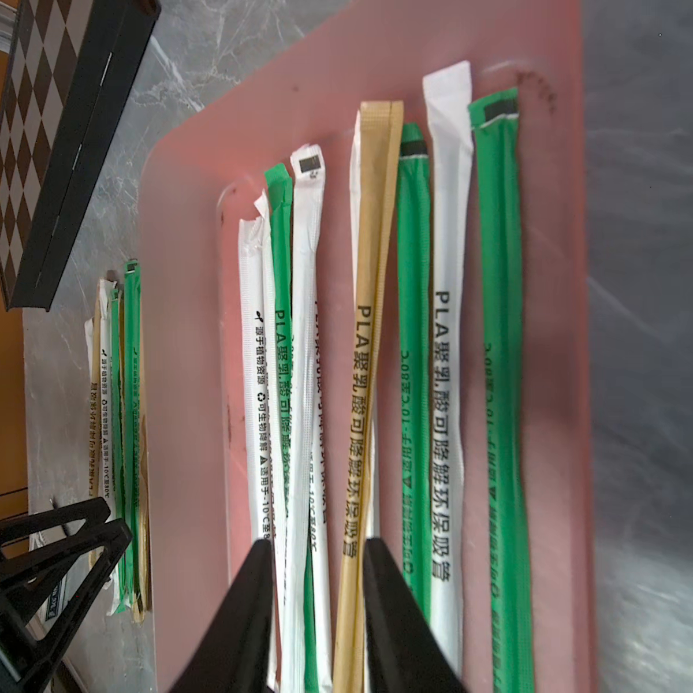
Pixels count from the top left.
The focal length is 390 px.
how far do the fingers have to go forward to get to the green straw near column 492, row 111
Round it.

7 cm.

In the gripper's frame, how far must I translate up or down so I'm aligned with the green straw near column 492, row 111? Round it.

9 cm up.

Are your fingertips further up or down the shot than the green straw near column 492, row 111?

Down.

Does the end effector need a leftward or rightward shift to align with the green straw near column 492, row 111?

Right.

